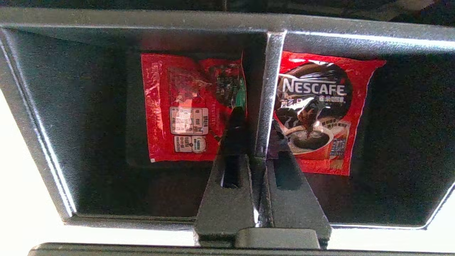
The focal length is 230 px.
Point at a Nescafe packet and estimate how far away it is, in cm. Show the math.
Pixel: (194, 90)
Opposite edges: (193, 59), (196, 160)
Size in pixels = √((196 − 193)² + (160 − 59)²) = 101 px
True size ≈ 5.7 cm
Depth = focal length × true size ÷ size in pixels = 230 × 5.7 ÷ 101 = 13.0 cm
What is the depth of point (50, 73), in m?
0.08
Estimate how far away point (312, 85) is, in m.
0.12
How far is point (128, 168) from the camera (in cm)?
13.2
